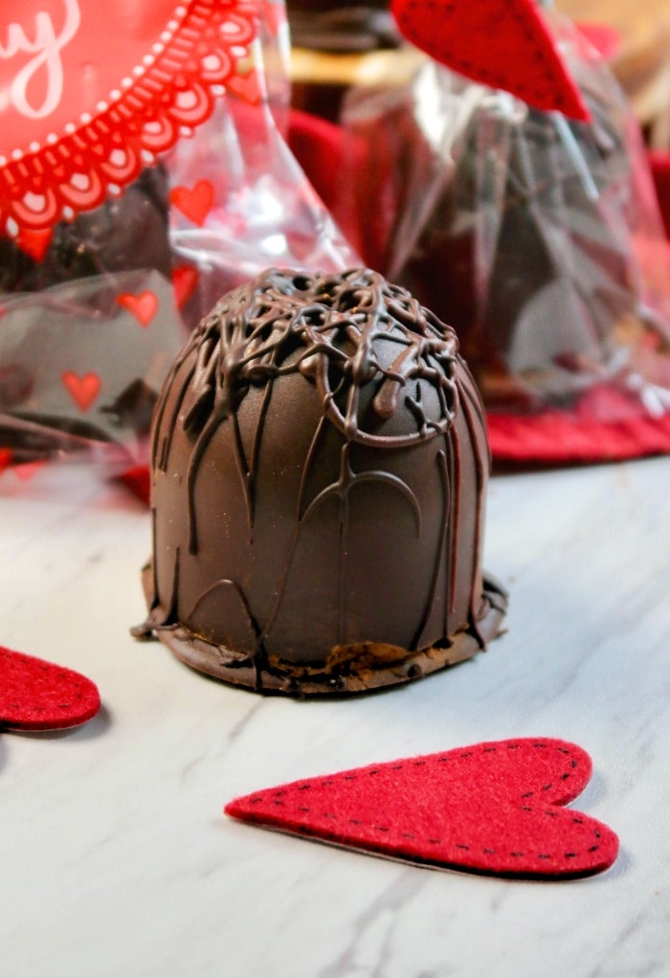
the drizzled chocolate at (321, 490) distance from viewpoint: 20.2 centimetres
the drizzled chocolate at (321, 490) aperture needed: 5.3 centimetres
